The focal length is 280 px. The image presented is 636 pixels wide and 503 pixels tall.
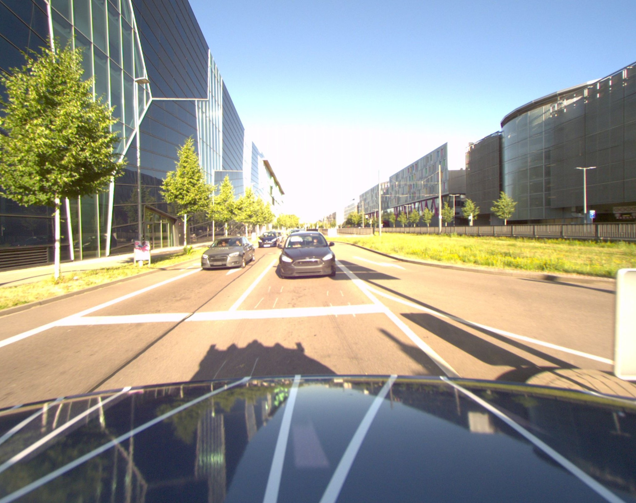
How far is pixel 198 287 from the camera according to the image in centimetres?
876

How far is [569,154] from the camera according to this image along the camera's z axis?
50576 millimetres

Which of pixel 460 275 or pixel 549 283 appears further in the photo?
pixel 460 275

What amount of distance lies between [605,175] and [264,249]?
54.9m

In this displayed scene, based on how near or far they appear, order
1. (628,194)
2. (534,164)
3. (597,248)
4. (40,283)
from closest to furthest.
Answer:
(40,283) → (597,248) → (628,194) → (534,164)

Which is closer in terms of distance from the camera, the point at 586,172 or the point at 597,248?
the point at 597,248

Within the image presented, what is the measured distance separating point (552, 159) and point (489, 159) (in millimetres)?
19967

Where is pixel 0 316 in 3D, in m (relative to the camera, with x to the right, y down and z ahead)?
(-6.88, 1.40, 5.72)

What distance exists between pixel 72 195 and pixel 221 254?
5.23m

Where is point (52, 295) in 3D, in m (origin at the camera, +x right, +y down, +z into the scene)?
(-7.50, 1.23, 7.51)

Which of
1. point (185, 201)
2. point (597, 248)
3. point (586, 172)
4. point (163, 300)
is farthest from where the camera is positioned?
point (586, 172)

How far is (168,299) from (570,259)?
15339 mm

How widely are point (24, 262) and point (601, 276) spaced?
2060 centimetres

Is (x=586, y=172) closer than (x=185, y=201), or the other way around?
(x=185, y=201)

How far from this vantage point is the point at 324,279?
9.33 m

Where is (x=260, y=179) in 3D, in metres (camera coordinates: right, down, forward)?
(-16.48, -20.17, 76.99)

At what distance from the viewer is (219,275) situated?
36.0 ft

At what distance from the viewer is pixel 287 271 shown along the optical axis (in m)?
8.40

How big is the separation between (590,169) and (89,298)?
64.6m

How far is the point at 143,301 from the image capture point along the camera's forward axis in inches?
283

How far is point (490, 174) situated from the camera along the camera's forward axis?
71.0m

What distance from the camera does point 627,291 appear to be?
291 inches

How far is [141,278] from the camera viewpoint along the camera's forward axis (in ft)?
35.1
